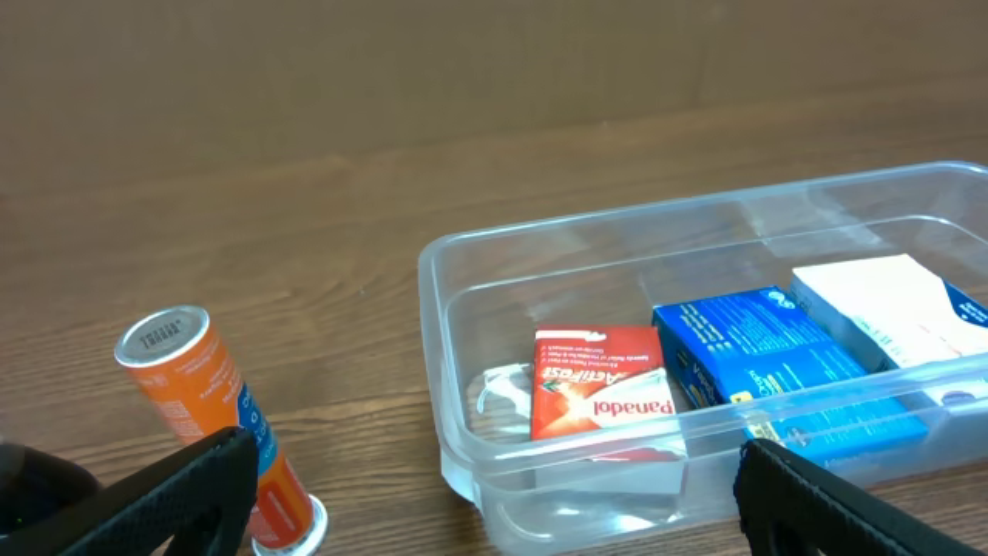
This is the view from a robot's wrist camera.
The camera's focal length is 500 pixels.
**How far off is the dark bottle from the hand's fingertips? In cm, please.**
20.1 centimeters

